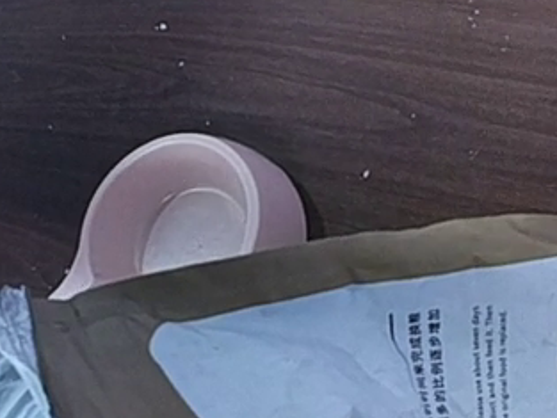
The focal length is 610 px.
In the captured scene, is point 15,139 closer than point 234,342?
No

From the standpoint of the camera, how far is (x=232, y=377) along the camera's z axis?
114 mm

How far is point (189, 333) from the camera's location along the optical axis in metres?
0.123

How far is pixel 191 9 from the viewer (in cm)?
52.8

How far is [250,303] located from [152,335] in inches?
0.94

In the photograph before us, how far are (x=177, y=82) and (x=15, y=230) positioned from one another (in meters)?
0.198

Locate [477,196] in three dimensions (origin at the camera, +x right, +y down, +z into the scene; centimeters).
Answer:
(12.8, -0.9, 37.5)

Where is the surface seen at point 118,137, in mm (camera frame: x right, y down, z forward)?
(-137, -62, 503)

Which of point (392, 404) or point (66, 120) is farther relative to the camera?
point (66, 120)

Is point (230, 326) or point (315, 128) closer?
point (230, 326)

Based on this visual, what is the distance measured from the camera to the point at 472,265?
0.140m

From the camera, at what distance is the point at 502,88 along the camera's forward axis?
394mm

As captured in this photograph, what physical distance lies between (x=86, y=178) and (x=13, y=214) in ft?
0.286

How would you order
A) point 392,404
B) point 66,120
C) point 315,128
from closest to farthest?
1. point 392,404
2. point 315,128
3. point 66,120

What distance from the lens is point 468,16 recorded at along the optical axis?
1.392 ft

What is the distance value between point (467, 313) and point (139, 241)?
0.335 m

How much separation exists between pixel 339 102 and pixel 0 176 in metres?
0.336

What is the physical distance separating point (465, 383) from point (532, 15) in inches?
14.21

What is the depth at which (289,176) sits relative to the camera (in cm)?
42.9

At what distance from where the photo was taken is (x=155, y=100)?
1.648 ft

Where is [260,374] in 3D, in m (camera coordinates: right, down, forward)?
(-0.003, 0.033, 0.117)

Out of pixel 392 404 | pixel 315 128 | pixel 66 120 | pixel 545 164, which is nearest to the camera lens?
pixel 392 404

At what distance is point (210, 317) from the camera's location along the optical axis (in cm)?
12.9
